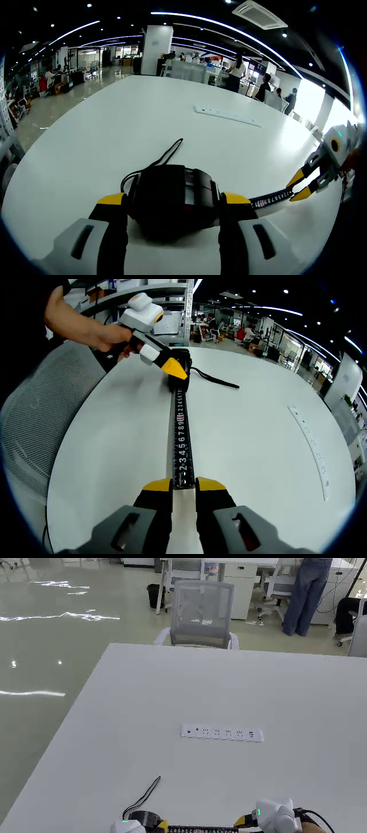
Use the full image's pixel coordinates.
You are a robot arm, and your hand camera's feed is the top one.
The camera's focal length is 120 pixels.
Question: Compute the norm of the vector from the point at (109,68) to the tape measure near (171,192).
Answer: It comes to 684.2 centimeters.

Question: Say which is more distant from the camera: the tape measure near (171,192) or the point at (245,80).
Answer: The more distant is the point at (245,80).

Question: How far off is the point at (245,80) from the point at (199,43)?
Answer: approx 392.1 centimeters

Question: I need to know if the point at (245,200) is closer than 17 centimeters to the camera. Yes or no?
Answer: Yes.

